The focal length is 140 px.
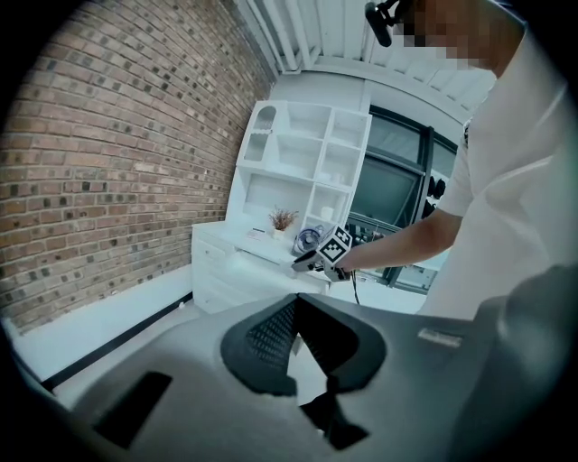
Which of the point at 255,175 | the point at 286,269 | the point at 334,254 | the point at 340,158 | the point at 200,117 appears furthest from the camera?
the point at 255,175

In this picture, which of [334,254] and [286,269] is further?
[286,269]

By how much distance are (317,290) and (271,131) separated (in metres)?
1.196

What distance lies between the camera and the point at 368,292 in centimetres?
135.2

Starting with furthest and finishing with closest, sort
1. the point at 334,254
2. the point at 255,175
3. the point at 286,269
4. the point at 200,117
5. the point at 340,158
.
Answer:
1. the point at 255,175
2. the point at 340,158
3. the point at 200,117
4. the point at 286,269
5. the point at 334,254

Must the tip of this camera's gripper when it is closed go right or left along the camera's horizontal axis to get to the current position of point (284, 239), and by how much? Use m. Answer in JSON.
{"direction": "left", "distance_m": 0.068}

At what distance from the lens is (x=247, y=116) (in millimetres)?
1097

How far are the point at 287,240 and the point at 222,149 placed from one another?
971 mm

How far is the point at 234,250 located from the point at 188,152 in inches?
29.52

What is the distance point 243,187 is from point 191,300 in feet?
3.970

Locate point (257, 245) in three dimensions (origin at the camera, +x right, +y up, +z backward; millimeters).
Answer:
(-222, -107, -859)

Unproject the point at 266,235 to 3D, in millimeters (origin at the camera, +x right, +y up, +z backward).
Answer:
(-206, -47, -1095)

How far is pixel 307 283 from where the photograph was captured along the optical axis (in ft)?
2.344

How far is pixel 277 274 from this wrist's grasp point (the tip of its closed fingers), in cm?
69.1

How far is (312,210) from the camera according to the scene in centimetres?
115.8

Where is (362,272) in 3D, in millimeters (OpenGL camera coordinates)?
(920, -561, -1625)

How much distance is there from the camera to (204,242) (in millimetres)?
838

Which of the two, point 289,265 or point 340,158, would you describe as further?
point 340,158

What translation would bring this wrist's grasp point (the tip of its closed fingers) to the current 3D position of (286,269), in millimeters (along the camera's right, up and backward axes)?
(-25, -75, -314)

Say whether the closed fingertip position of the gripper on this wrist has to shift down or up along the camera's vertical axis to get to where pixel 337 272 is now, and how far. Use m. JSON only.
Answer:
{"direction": "down", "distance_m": 0.073}

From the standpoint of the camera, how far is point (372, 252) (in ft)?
1.049

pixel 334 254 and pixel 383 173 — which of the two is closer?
pixel 334 254

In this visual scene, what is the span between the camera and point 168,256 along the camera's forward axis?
802 millimetres

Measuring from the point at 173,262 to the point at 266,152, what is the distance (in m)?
1.148

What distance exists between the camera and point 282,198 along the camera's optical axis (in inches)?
50.77

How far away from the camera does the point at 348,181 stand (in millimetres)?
1072

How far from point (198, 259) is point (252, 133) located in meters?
1.107
